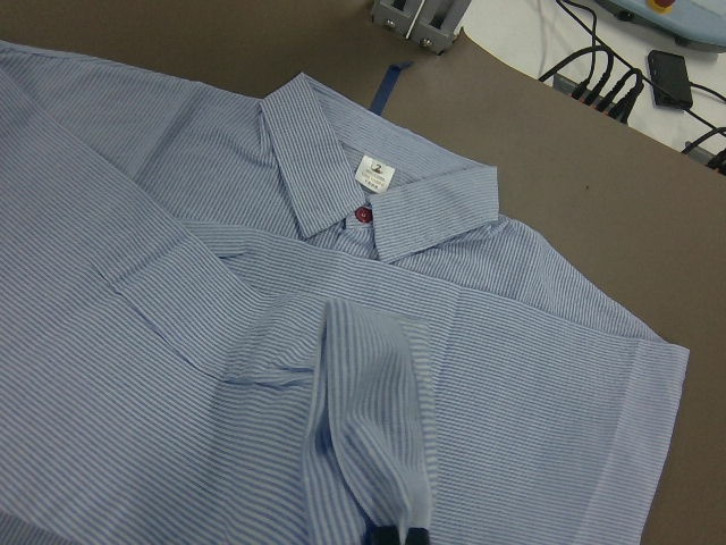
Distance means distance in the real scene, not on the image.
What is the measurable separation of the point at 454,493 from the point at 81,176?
0.312m

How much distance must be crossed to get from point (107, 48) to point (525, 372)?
0.371 m

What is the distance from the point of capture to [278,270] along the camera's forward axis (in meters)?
0.349

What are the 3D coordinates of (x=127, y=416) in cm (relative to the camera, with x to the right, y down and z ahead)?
(-13.4, 8.0, 30.0)

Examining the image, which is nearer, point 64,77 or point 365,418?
point 365,418

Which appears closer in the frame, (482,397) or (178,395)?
(178,395)

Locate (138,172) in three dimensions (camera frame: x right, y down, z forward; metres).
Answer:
(-0.148, -0.068, 0.347)

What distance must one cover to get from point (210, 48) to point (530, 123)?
259mm

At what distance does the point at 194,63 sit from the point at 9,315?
20.8 centimetres

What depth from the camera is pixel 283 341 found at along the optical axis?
1.098 ft

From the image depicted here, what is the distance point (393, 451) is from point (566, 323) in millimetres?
252

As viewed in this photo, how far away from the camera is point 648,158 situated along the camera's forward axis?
0.460 meters

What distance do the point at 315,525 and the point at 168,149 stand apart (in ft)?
0.894

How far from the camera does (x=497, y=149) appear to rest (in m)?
0.423

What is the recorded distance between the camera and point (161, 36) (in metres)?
0.379

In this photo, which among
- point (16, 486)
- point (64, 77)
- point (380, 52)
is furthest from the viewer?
point (380, 52)

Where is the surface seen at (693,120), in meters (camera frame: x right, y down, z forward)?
(0.397, -0.186, 0.633)

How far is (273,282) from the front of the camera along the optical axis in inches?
13.62

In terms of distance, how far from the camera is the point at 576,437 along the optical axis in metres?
0.369

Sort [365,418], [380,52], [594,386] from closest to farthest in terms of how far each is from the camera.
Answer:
[365,418]
[594,386]
[380,52]

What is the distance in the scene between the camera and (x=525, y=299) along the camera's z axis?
0.390 m

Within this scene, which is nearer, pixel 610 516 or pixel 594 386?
pixel 610 516

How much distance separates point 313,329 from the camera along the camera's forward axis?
1.122ft
